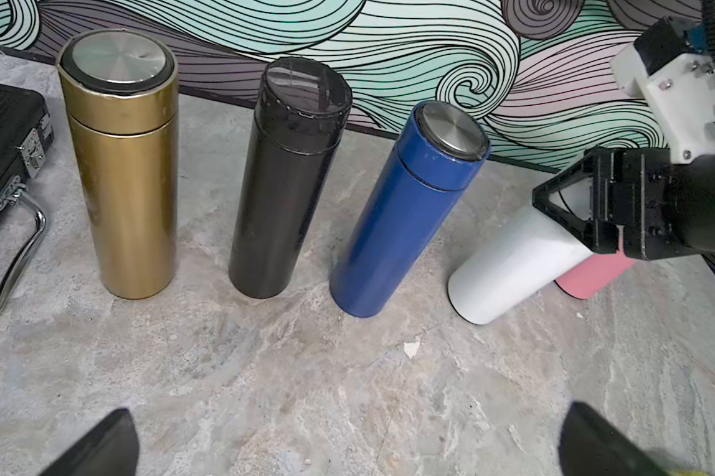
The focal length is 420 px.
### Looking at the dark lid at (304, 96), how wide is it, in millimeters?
approximately 59 mm

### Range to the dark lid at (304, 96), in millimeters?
approximately 273 mm

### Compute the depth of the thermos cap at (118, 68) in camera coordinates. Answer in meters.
approximately 0.241 m

